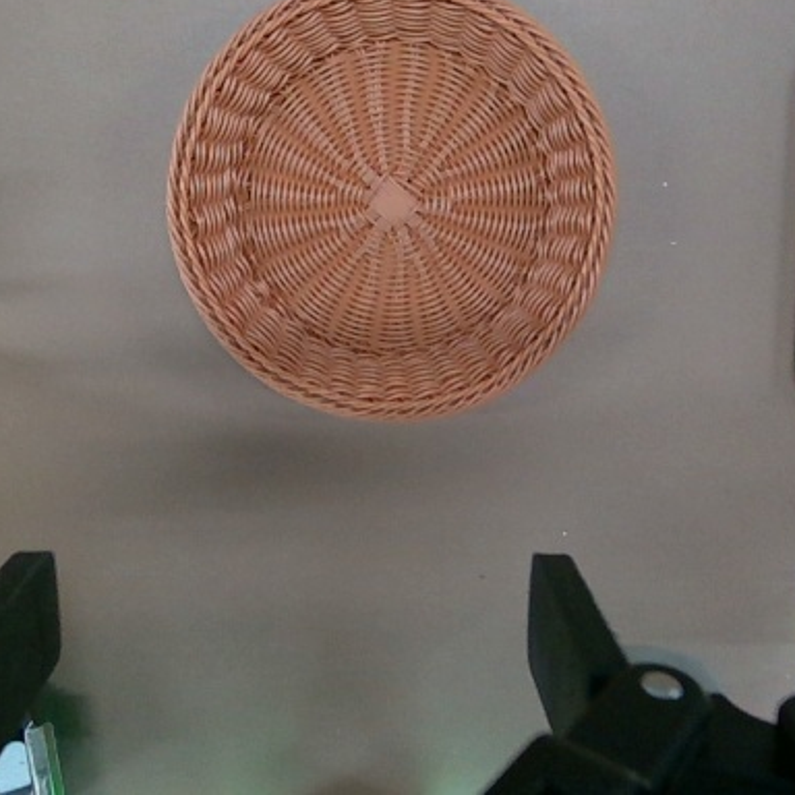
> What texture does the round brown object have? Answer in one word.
Woven
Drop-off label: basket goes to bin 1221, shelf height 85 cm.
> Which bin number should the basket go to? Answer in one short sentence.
The basket should go to bin 1221.
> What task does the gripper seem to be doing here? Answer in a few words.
Possibly approaching a round basket
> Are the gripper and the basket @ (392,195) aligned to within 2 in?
No
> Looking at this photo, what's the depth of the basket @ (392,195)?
22 in
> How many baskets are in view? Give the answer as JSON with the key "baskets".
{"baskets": 1}
